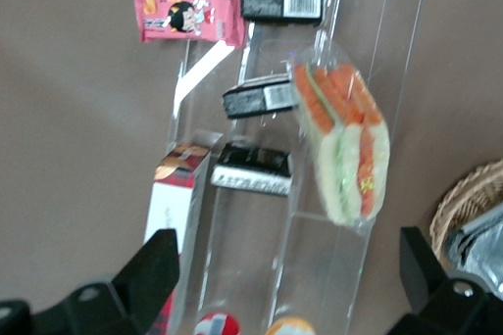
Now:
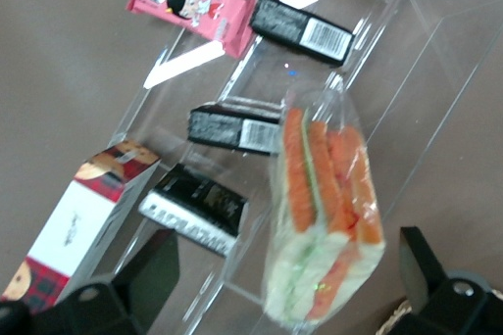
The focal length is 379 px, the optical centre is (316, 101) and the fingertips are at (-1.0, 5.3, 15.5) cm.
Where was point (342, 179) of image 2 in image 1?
[347, 97]
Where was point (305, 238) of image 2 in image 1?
[332, 138]
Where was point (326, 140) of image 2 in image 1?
[329, 78]
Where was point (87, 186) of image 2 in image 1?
[166, 183]
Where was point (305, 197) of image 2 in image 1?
[323, 115]
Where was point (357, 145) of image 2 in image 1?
[351, 73]
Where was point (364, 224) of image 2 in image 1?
[368, 116]
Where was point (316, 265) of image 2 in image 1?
[348, 158]
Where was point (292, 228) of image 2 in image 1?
[321, 135]
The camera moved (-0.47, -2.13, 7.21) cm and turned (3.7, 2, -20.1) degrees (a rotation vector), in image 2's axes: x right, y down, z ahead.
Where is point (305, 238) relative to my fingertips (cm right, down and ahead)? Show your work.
In image 1: (332, 138)
Lens distortion: small
Without the rotation = (332, 138) rotated by (-3.7, -2, 20.1) degrees = (301, 163)
Disparity in y = 163 − 238 = -75 px
Pixels from centre = 163 − 101 = 62 px
Depth = (focal length × move down − pixels from centre × move ahead) / disparity = (379 × (-2.13) − 62 × 7.21) / (-75) = (-807.27 − 447.02) / (-75) = -1254.29 / (-75) = 16.7 cm
Right of the camera = (x − centre x) × depth / focal length = (305 − 316) × 16.7 / 379 = -0.5 cm
Down from the camera = (y − centre y) × depth / focal length = (238 − 101) × 16.7 / 379 = 6.0 cm
Offset = (right, down, depth) − fingertips = (-0.5, 6.0, 16.7) − (-1.0, 5.3, 15.5) = (0.5, 0.7, 1.2) cm
Between the fingers? maybe
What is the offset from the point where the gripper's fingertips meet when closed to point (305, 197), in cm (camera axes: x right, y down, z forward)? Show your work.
In image 1: (323, 115)
Lens distortion: small
Without the rotation = (323, 115) rotated by (-3.7, -2, 20.1) degrees = (301, 138)
Disparity in y = 138 − 197 = -59 px
Pixels from centre = 138 − 101 = 37 px
Depth = (focal length × move down − pixels from centre × move ahead) / disparity = (379 × (-2.13) − 37 × 7.21) / (-59) = (-807.27 − 266.77) / (-59) = -1074.04 / (-59) = 18.2 cm
Right of the camera = (x − centre x) × depth / focal length = (305 − 316) × 18.2 / 379 = -0.5 cm
Down from the camera = (y − centre y) × depth / focal length = (197 − 101) × 18.2 / 379 = 4.6 cm
Offset = (right, down, depth) − fingertips = (-0.5, 4.6, 18.2) − (-1.0, 5.3, 15.5) = (0.5, -0.7, 2.7) cm
Between the fingers? no
